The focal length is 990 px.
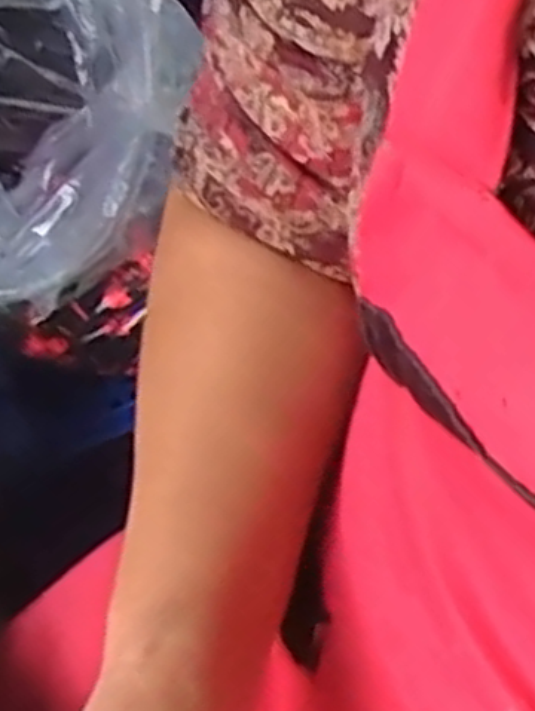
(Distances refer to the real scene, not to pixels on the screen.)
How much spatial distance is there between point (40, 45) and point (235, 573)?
615 millimetres

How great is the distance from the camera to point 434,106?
20.5 cm

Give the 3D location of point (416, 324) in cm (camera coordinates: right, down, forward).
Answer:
(3.4, -0.7, 22.6)

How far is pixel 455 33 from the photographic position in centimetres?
19.9

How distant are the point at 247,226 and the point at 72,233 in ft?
1.010

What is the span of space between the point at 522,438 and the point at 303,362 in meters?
0.171

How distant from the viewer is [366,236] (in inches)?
9.24

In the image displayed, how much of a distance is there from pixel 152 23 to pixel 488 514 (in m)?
0.500

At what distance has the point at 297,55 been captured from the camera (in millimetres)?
289

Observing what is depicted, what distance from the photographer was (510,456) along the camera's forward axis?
0.197m

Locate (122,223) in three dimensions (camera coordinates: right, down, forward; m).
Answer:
(-0.093, -0.085, 0.687)

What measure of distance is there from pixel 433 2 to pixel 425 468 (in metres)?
0.139

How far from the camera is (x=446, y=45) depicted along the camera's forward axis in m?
0.201

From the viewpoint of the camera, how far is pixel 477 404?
20.6cm

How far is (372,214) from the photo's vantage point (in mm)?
230

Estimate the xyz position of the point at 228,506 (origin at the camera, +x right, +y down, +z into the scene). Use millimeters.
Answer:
(-12, 46, 302)

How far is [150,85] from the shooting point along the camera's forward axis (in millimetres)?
684
